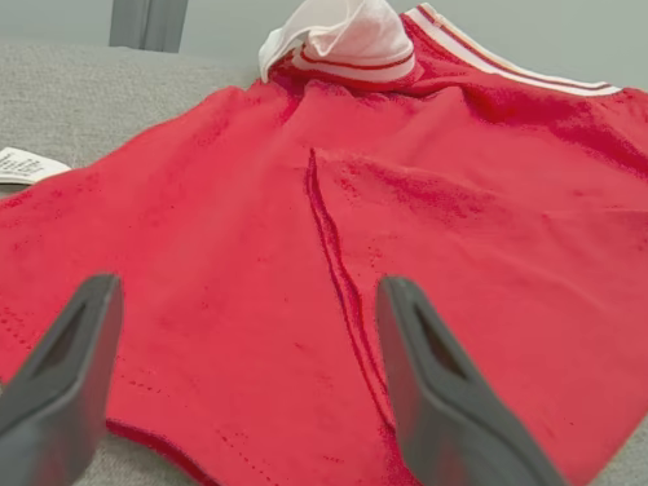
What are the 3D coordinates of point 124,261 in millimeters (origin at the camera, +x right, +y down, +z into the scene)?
(-62, 6, 194)

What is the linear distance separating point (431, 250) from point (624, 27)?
2.770ft

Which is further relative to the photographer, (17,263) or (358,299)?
(358,299)

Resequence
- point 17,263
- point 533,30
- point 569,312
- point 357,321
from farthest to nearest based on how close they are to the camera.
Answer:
point 533,30 > point 569,312 > point 357,321 > point 17,263

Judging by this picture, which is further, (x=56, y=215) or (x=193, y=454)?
(x=56, y=215)

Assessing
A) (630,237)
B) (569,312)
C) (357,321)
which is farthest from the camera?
(630,237)

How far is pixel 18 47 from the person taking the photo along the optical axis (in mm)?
307

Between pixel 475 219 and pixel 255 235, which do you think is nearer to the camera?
pixel 255 235

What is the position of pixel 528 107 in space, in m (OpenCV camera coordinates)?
(0.118, -0.079, 0.389)

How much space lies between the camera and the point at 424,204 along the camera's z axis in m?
0.266

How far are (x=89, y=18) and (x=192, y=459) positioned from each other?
57.0 cm

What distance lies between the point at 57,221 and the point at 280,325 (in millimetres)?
79

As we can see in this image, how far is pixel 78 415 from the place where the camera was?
78 mm

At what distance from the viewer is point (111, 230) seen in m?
0.201

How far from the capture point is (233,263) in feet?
0.682

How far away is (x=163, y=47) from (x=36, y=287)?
54.1cm

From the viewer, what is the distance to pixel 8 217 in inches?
7.20

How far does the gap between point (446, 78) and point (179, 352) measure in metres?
0.270

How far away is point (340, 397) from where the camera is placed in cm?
18.1

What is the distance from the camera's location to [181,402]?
158 millimetres

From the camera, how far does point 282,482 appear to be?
0.156m

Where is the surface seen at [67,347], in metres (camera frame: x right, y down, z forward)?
(-0.036, 0.015, 0.084)

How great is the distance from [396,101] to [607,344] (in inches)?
6.94
